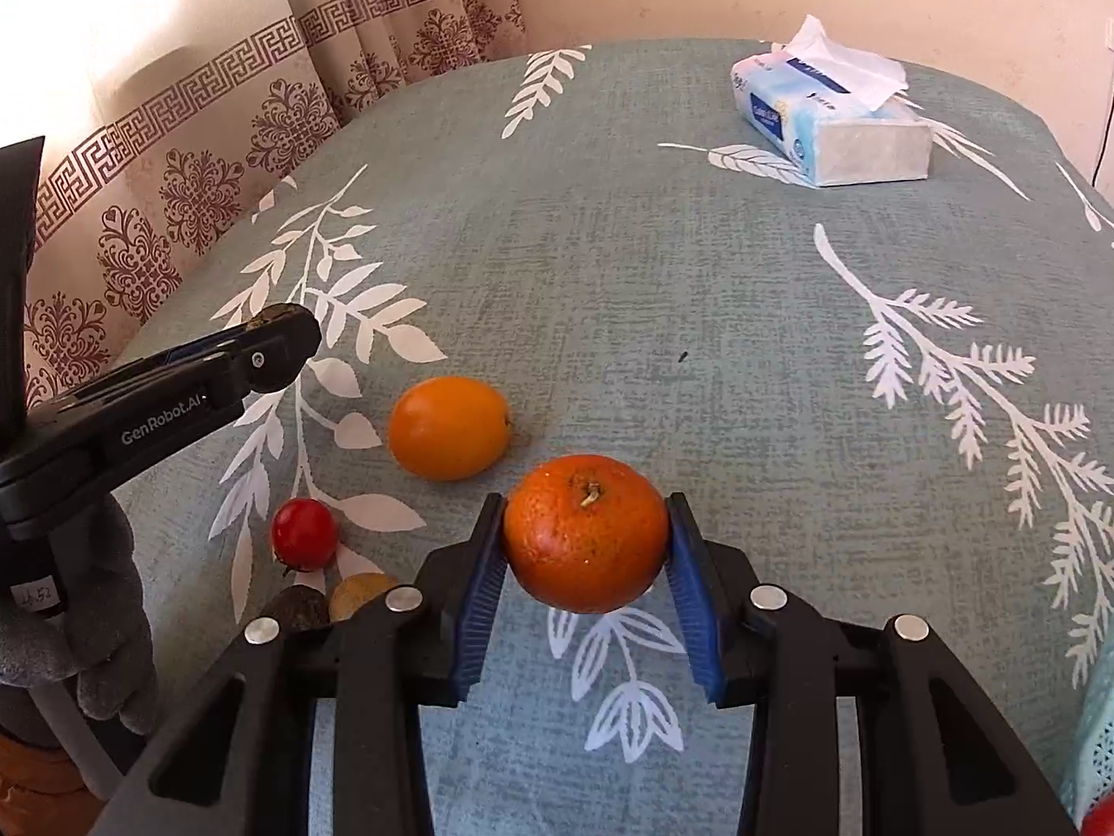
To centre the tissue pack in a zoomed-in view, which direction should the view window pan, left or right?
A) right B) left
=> A)
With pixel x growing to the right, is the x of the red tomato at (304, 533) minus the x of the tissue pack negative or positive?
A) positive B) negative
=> B)
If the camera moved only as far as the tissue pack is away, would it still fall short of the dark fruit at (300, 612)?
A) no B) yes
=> A)
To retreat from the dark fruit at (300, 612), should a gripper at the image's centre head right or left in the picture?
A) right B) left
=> A)
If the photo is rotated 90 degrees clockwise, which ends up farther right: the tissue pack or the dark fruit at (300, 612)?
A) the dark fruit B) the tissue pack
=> B)
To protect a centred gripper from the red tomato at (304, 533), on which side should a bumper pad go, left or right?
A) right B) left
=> B)
